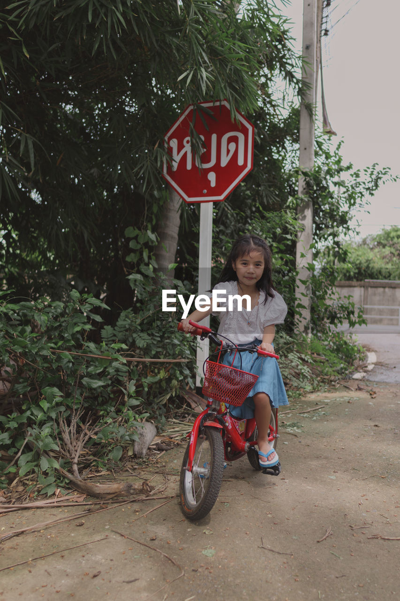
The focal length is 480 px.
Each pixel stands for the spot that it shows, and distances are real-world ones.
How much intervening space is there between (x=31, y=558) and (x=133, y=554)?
1.45 ft

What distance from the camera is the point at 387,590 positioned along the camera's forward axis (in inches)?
75.4

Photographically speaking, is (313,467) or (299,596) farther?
(313,467)

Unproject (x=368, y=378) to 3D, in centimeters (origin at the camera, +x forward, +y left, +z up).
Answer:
(685, -242, -111)

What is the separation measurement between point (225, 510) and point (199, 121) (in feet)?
9.03

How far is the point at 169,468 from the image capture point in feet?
10.3

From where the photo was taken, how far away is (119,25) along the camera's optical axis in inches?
115

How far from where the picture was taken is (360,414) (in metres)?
4.66

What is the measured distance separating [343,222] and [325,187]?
69 centimetres

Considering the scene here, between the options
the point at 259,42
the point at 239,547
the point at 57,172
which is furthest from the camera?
the point at 259,42

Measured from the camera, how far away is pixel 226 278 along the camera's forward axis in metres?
2.94

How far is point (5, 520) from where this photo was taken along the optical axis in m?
2.41

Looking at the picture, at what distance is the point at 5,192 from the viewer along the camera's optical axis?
3723 millimetres

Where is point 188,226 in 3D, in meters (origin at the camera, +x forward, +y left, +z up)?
(5.40, 0.13, 0.84)

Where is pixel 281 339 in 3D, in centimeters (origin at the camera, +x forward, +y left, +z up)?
(582, -99, -47)

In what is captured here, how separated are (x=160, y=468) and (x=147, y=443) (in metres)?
0.24

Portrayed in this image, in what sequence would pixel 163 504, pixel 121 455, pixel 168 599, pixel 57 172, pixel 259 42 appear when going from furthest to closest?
pixel 259 42 > pixel 57 172 > pixel 121 455 > pixel 163 504 > pixel 168 599

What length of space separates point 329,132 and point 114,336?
6.58 metres

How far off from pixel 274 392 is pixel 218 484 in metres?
0.70

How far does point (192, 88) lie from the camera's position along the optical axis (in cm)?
345

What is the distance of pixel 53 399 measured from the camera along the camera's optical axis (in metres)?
2.87

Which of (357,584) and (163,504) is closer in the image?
(357,584)

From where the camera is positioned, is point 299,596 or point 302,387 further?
point 302,387
